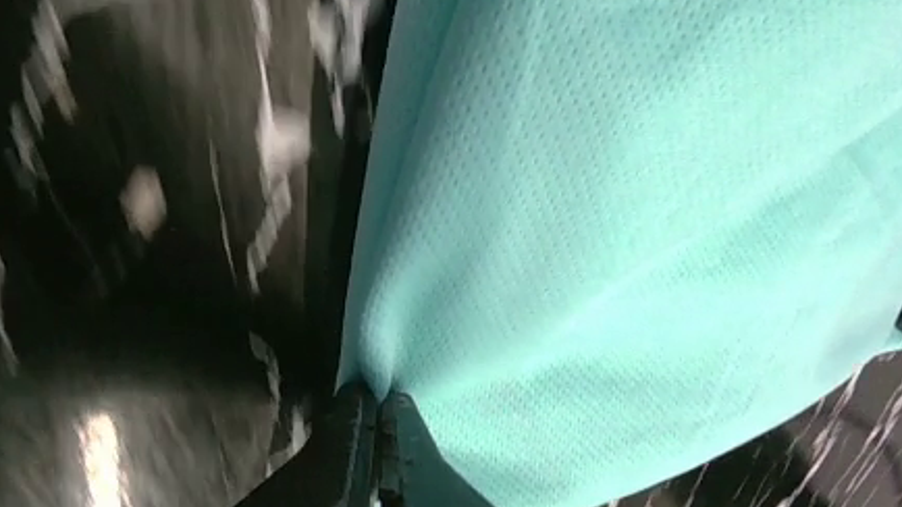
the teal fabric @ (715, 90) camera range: 13.9 cm
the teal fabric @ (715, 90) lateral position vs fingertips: 5.8 cm right
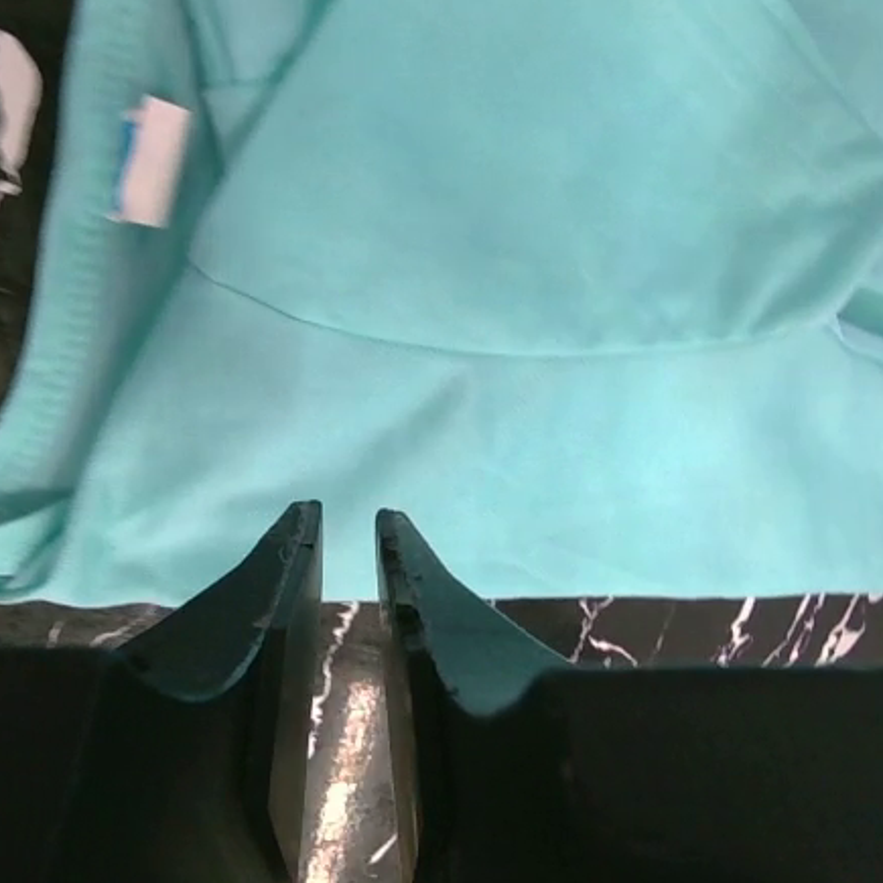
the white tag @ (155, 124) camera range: 16.0 cm
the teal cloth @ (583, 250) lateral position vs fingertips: 5.9 cm right
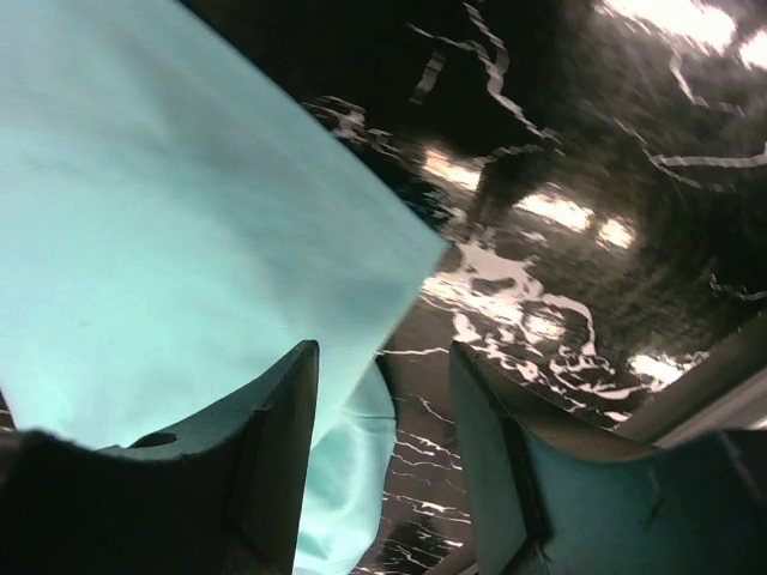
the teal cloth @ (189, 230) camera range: 16.6 cm
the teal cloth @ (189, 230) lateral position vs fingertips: 6.9 cm left
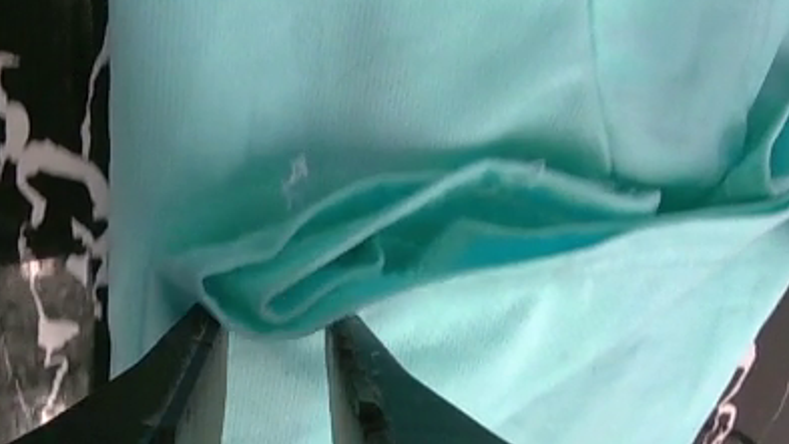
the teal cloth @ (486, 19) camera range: 16.0 cm
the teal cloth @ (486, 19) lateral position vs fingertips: 4.3 cm right
